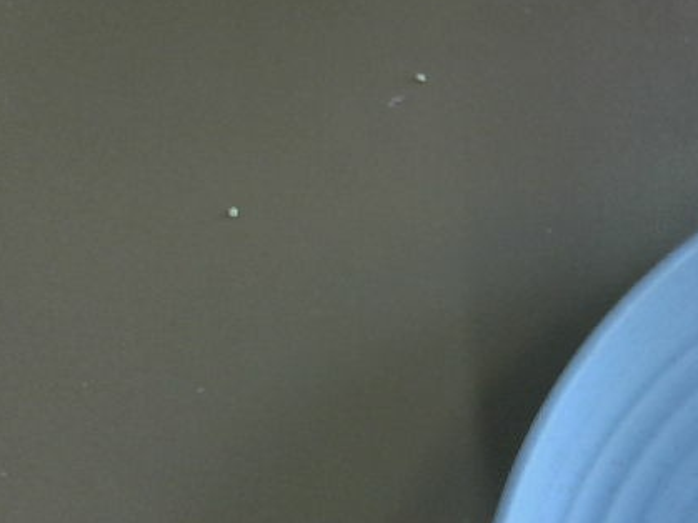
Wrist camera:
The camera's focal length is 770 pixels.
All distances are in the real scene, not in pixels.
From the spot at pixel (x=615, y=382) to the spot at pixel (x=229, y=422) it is 3.2 inches.
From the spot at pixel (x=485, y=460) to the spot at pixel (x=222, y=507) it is 2.3 inches.
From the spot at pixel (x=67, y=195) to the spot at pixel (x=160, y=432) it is 2.1 inches.
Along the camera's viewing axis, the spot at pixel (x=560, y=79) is 6.6 inches out.
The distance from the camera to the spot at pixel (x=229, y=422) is 6.6 inches.
